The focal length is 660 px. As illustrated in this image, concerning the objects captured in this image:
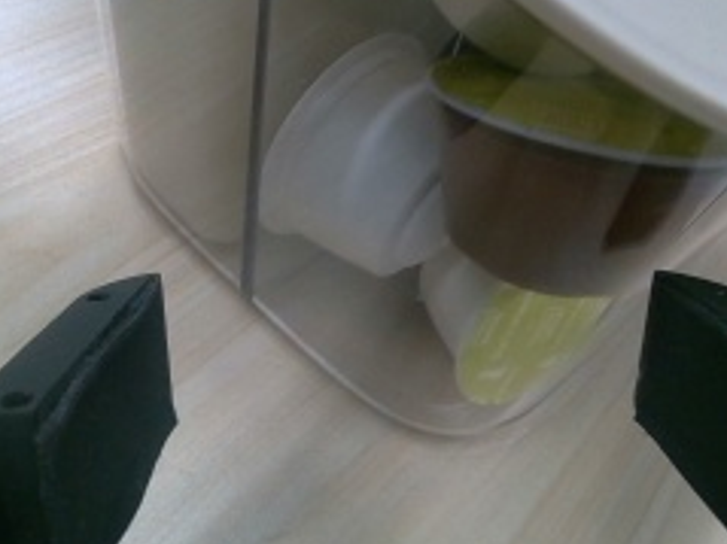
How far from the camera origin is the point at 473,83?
0.367ft

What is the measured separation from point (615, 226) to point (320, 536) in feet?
0.307

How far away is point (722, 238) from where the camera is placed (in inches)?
9.24

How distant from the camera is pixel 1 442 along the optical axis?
0.063 m

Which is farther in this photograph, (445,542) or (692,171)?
(445,542)

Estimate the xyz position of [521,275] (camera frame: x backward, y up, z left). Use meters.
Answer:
(-0.110, -0.001, -0.026)

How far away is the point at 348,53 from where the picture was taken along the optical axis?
0.382 feet

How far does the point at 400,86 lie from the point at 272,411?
0.278 feet

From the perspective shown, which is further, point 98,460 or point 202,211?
point 202,211

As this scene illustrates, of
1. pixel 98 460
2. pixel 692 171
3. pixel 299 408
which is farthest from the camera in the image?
pixel 299 408

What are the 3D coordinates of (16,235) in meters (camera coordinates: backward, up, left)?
(-0.176, 0.010, 0.094)

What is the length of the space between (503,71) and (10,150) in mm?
151

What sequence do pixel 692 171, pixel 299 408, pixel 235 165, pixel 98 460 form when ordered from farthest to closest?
pixel 299 408, pixel 235 165, pixel 692 171, pixel 98 460

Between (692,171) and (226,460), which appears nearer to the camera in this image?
(692,171)

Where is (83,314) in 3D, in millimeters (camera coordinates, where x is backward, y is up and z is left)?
(-84, -5, 36)

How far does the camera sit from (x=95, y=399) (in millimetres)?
75

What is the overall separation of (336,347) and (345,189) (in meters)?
0.053

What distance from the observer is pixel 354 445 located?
0.161 m

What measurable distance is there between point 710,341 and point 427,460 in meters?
0.098

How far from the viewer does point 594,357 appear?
0.192m

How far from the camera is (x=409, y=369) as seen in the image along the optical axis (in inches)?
6.83

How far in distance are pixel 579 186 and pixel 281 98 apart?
5.5 centimetres

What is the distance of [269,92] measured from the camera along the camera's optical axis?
0.383 ft
